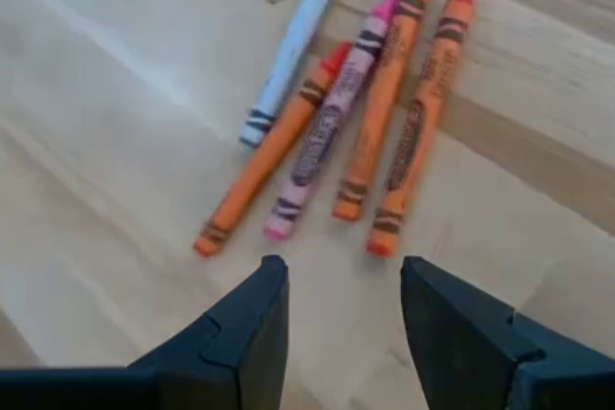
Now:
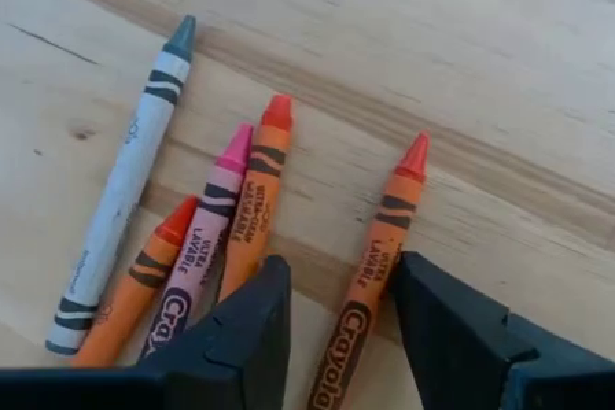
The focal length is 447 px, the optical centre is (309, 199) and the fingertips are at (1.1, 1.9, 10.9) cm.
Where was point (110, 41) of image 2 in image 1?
out of view
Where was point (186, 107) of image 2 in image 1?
out of view
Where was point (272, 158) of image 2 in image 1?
[413, 6]
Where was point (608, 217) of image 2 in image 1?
out of view
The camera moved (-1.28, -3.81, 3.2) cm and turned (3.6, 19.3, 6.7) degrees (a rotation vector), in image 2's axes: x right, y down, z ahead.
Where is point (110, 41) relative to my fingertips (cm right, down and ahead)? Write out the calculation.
Same point in image 1: out of view, so can't triangulate
Depth ≈ 11.1 cm
Right of the camera = (x - centre x) · depth / focal length = (110 - 309) · 11.1 / 447 = -4.9 cm
Down from the camera = (y - centre y) · depth / focal length = (41 - 199) · 11.1 / 447 = -3.9 cm
From the fingertips = (right, down, depth) - fingertips = (-4.9, -3.9, 11.1) - (1.1, 1.9, 10.9) = (-6.0, -5.8, 0.2) cm
Would the fingertips close on that exact spot? no
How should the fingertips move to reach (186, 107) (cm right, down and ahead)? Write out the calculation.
Same point in image 1: out of view, so can't triangulate
Depth ≈ 10.8 cm
Right of the camera = (x - centre x) · depth / focal length = (186 - 309) · 10.8 / 447 = -3.0 cm
Down from the camera = (y - centre y) · depth / focal length = (107 - 199) · 10.8 / 447 = -2.2 cm
From the fingertips = (right, down, depth) - fingertips = (-3.0, -2.2, 10.8) - (1.1, 1.9, 10.9) = (-4.1, -4.1, -0.1) cm
Would the fingertips close on that exact spot? no
